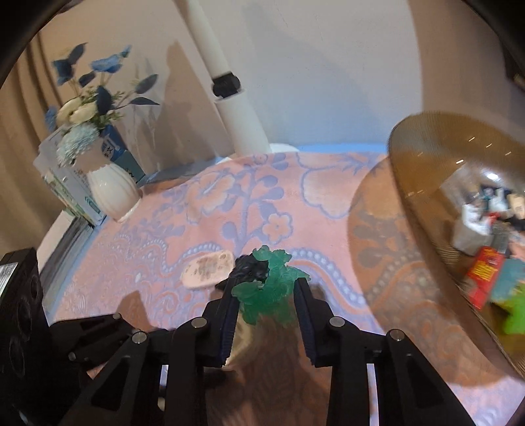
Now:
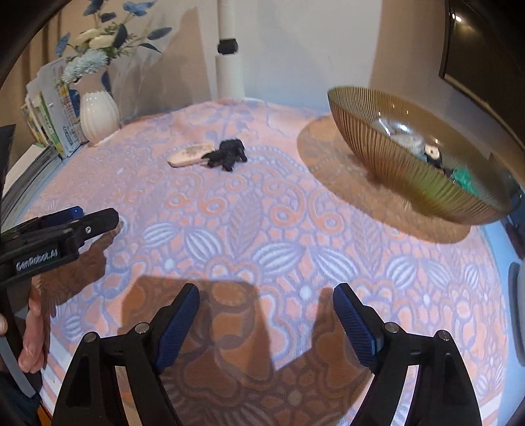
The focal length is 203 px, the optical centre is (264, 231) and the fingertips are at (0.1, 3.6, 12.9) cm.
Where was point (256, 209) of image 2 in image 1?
[286, 382]
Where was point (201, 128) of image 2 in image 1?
[217, 219]
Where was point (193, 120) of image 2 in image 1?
[206, 201]
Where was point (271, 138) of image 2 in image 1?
[310, 229]
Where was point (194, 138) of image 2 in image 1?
[210, 234]
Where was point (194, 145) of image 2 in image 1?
[209, 255]
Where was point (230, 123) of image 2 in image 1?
[252, 207]
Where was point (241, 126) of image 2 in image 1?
[267, 211]
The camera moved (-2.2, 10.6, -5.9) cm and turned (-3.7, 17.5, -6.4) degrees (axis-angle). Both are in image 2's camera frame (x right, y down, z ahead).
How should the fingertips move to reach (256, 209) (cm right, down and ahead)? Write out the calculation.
Match in image 1: (286, 382)
Lens distortion: too large to triangulate
Depth ≈ 16.5 cm
Right of the camera = (x - centre x) * depth / focal length = (256 - 264) * 16.5 / 203 = -0.7 cm
Down from the camera = (y - centre y) * depth / focal length = (209 - 231) * 16.5 / 203 = -1.8 cm
Offset = (right, down, depth) - fingertips = (-0.7, -1.8, 16.5) - (0.1, 3.6, 12.9) = (-0.8, -5.4, 3.6) cm
Is that point where the fingertips would close? no
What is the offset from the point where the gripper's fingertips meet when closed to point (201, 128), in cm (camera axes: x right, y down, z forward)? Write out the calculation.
Match in image 1: (217, 219)
Lens distortion: too large to triangulate
Depth ≈ 24.4 cm
Right of the camera ≈ -8.7 cm
Down from the camera ≈ -14.2 cm
Offset = (right, down, depth) - fingertips = (-8.7, -14.2, 24.4) - (0.1, 3.6, 12.9) = (-8.8, -17.8, 11.5) cm
Is that point where the fingertips would close? no
